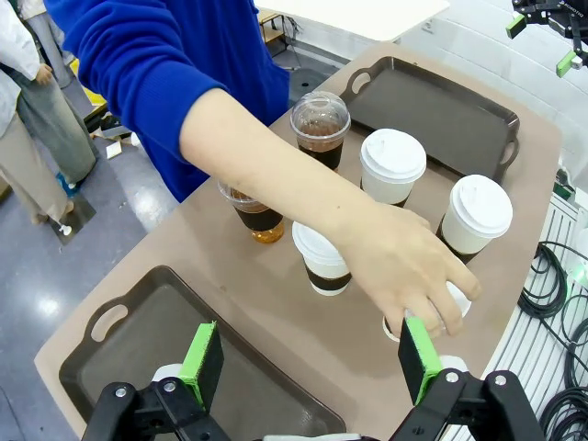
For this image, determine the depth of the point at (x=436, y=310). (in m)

~0.275 metres

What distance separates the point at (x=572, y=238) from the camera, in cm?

~63.0 centimetres

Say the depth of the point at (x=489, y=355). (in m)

~0.423 metres

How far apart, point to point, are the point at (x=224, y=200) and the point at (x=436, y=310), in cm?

~43.3 centimetres

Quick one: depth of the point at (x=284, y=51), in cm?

~241.0 centimetres

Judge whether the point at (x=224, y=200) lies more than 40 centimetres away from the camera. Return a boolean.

true

